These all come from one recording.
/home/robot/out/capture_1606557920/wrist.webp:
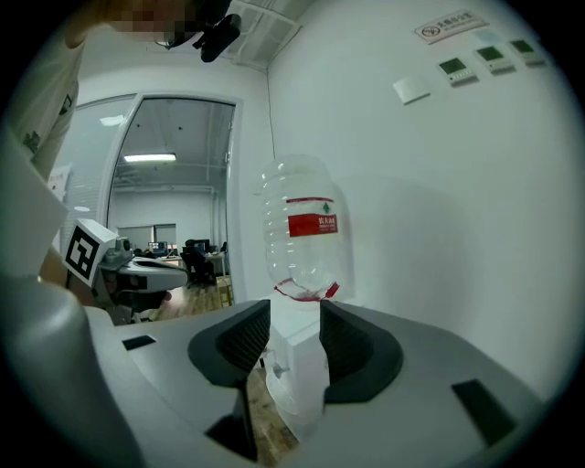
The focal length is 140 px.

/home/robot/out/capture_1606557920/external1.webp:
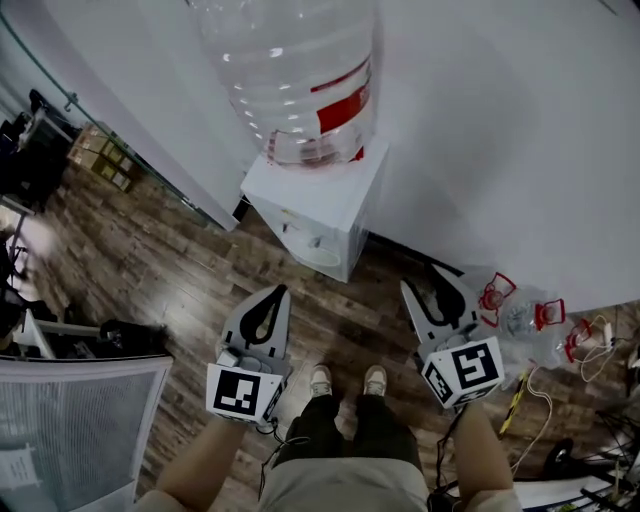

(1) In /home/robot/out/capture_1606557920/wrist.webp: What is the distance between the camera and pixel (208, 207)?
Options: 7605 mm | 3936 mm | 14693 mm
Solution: 3936 mm
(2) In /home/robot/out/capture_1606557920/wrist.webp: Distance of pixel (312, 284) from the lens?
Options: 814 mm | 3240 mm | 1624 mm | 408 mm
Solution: 408 mm
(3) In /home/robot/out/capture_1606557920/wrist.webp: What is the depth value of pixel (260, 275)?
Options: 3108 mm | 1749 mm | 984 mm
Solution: 984 mm
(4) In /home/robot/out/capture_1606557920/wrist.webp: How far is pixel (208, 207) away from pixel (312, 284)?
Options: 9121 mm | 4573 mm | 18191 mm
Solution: 4573 mm
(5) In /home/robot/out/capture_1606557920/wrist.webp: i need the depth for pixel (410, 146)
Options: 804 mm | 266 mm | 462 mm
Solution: 266 mm
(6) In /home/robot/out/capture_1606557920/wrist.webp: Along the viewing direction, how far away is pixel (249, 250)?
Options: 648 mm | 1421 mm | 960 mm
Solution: 960 mm
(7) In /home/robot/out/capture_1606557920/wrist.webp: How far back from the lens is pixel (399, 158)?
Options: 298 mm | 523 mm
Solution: 298 mm
